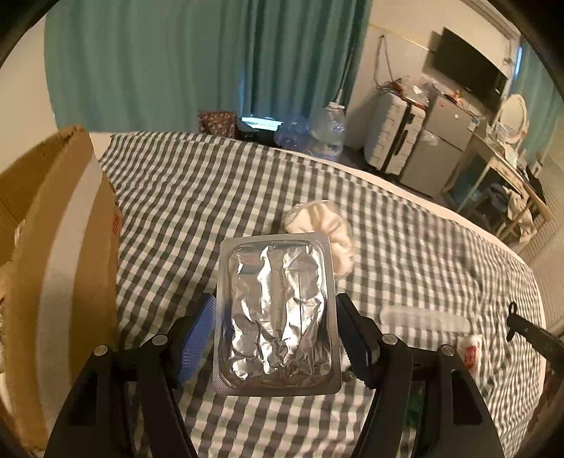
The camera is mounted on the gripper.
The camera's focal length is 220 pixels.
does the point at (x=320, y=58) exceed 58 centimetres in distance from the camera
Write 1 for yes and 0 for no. 1
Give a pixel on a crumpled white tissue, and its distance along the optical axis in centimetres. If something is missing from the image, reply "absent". (x=328, y=218), 21.4 centimetres
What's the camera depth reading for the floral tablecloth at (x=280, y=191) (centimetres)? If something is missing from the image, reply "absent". absent
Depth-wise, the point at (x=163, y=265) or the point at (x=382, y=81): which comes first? the point at (x=163, y=265)
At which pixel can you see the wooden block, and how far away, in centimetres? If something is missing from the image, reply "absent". absent
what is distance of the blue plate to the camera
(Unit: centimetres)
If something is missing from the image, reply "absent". absent
